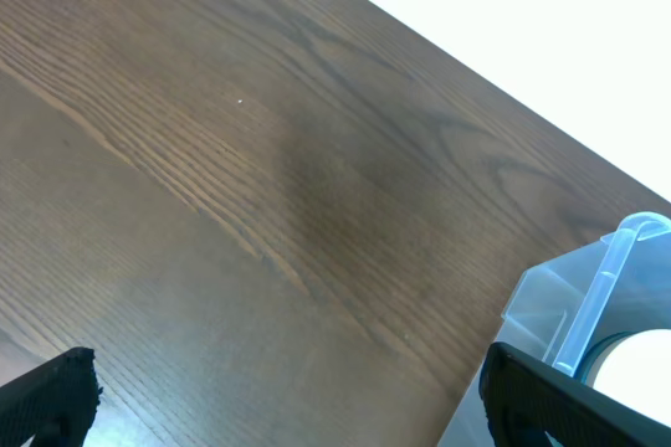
The distance from the fingertips to the container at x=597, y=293 is 30.1 centimetres.
